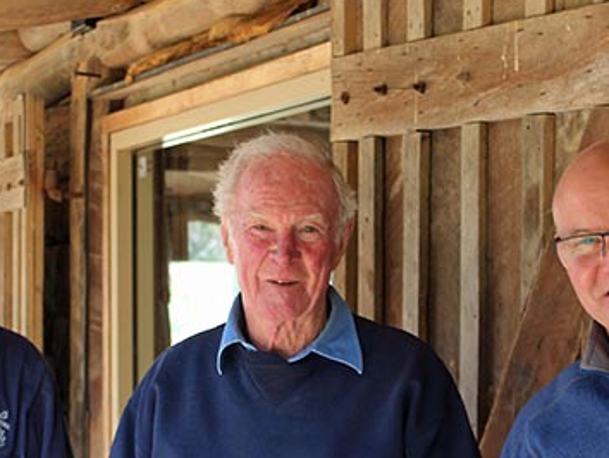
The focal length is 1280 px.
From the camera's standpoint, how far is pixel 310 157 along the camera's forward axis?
2146mm

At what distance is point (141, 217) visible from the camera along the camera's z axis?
14.9ft

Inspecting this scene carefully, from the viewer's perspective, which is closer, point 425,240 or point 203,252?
point 425,240

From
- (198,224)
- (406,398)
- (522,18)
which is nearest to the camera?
(406,398)

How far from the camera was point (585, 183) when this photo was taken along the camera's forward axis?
1.83 metres

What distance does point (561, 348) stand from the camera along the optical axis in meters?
2.32

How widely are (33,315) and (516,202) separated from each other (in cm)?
261

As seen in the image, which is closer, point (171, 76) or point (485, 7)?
point (485, 7)

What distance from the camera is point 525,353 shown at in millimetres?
2389

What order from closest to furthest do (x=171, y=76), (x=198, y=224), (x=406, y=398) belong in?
(x=406, y=398)
(x=171, y=76)
(x=198, y=224)

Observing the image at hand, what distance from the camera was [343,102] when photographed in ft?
9.39

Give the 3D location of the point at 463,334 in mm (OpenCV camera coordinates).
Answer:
(326, 217, 2627)

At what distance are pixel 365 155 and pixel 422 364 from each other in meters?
0.85

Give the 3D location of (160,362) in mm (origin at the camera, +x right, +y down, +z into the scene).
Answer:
(-250, 232, 2207)

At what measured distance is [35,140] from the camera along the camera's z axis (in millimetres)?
4607

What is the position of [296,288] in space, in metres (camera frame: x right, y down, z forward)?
(-0.01, 0.10, 2.08)

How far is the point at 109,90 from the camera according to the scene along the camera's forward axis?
174 inches

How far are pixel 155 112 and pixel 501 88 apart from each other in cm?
188

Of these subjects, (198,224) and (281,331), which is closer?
(281,331)

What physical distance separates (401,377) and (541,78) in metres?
0.69

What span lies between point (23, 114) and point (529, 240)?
263 centimetres

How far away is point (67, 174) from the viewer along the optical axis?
4773 millimetres

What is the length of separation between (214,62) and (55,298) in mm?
1527
